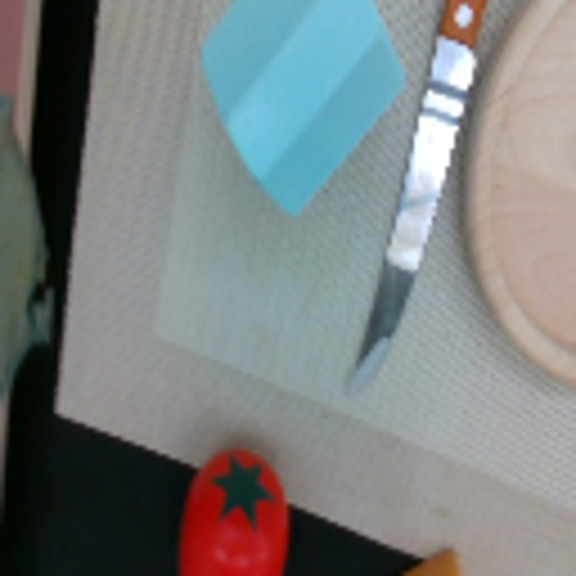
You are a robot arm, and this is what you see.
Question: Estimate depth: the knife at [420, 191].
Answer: 236 millimeters.

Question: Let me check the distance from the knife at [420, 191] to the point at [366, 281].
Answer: 41 millimeters.

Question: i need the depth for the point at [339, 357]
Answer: 265 millimeters.

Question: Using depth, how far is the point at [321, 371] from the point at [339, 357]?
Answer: 10 millimeters.

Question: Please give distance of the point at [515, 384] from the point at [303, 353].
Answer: 101 millimeters.

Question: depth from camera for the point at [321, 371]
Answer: 267 millimeters.

